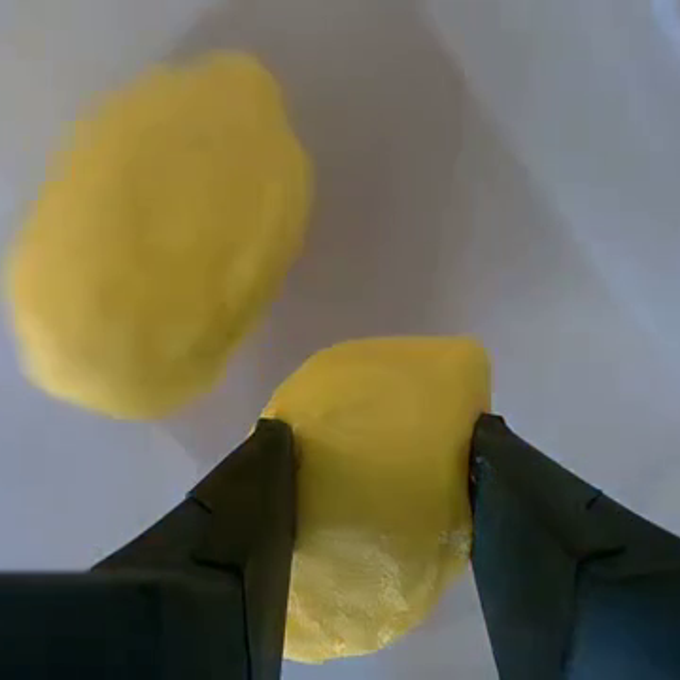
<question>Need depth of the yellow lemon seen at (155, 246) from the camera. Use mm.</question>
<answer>96mm</answer>
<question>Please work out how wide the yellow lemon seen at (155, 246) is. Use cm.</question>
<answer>4.2cm</answer>
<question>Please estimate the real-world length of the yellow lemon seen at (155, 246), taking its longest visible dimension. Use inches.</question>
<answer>2.7in</answer>
